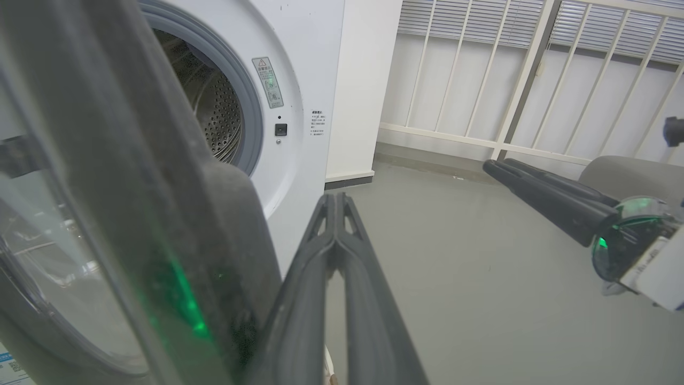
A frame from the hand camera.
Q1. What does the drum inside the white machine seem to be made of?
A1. Perforated metal

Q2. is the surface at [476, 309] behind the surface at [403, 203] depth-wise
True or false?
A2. false

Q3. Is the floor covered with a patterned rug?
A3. No, the floor is plain, smooth and grey.

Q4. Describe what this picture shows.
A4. A dark gripper points out over a grey floor beside a white front-loading washing machine with its door open, with another robot gripper at the right and a white railing in front of blinds in the background.

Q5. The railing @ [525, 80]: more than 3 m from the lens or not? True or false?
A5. false

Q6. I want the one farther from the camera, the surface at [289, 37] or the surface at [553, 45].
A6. the surface at [553, 45]

